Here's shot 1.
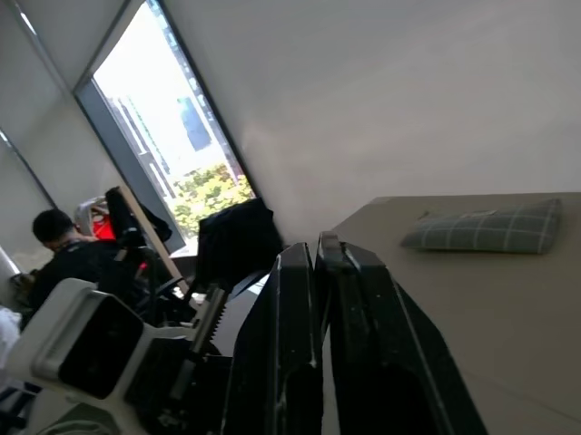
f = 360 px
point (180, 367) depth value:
168 millimeters
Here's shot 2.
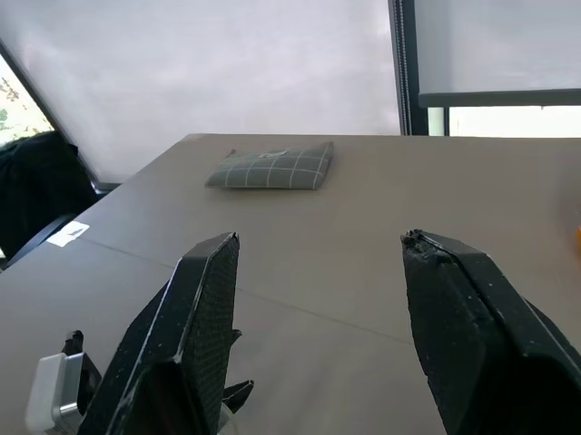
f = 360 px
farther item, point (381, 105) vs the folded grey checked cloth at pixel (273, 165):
Point (381, 105)
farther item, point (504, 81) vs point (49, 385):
Point (504, 81)
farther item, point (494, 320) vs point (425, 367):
Point (425, 367)
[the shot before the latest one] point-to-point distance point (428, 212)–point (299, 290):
673 millimeters
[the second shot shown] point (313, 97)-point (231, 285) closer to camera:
Point (231, 285)
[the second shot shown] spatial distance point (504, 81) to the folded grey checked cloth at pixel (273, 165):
452 millimeters
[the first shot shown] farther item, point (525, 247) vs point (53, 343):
Point (525, 247)
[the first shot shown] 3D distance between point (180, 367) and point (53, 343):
55 millimeters
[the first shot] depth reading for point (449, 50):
784 millimeters
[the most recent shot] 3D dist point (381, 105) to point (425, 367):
801 millimeters
